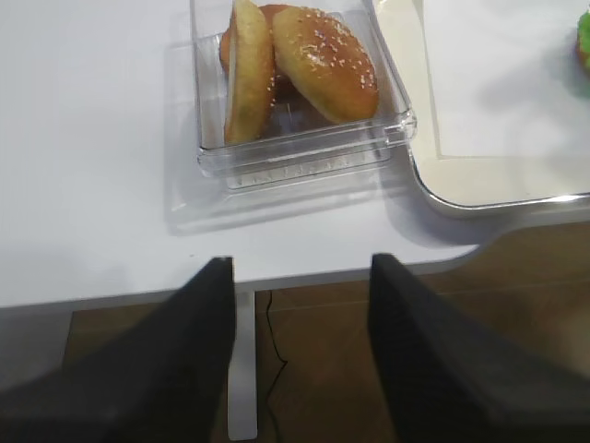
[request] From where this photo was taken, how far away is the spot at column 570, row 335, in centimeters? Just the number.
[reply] 102.1
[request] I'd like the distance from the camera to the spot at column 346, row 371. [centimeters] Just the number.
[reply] 100.4
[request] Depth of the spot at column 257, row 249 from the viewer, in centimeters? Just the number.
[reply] 29.1
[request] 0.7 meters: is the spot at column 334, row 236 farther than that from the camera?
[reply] no
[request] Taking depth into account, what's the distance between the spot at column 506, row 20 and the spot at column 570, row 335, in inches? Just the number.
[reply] 34.8
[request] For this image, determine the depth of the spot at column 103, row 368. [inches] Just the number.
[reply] 2.6
